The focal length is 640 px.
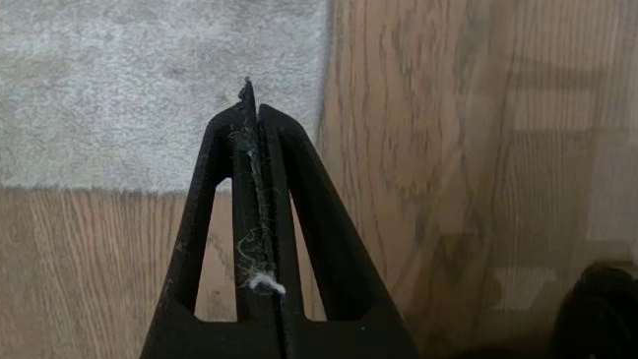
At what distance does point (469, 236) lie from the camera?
56.0cm

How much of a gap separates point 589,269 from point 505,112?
17.1 cm

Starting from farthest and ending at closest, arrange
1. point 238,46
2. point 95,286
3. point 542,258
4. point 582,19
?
1. point 542,258
2. point 95,286
3. point 582,19
4. point 238,46

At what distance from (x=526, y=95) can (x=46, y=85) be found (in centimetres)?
35.7

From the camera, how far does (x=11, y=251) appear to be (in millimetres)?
502

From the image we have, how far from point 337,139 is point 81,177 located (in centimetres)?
19.9

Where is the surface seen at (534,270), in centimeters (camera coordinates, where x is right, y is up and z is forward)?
(17.7, -7.7, 58.4)

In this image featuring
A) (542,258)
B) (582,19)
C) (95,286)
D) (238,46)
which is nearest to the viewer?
(238,46)

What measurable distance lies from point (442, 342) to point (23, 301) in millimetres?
377

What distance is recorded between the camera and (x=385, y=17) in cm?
46.8

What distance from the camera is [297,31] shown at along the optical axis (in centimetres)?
44.5

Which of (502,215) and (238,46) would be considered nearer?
(238,46)

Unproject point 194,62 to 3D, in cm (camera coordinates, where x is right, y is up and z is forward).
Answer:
(-8.8, 8.2, 43.7)

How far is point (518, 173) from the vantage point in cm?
54.0

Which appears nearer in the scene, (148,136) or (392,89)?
(148,136)

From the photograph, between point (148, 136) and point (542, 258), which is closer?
point (148, 136)

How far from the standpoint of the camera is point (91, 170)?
18.07 inches

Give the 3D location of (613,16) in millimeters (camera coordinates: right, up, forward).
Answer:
(205, 117, 494)

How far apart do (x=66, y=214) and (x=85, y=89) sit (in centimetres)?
11.5

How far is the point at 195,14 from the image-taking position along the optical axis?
425 millimetres

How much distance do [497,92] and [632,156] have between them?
4.98 inches

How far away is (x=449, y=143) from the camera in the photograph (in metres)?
0.52

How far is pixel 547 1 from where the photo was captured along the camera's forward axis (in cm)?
48.1
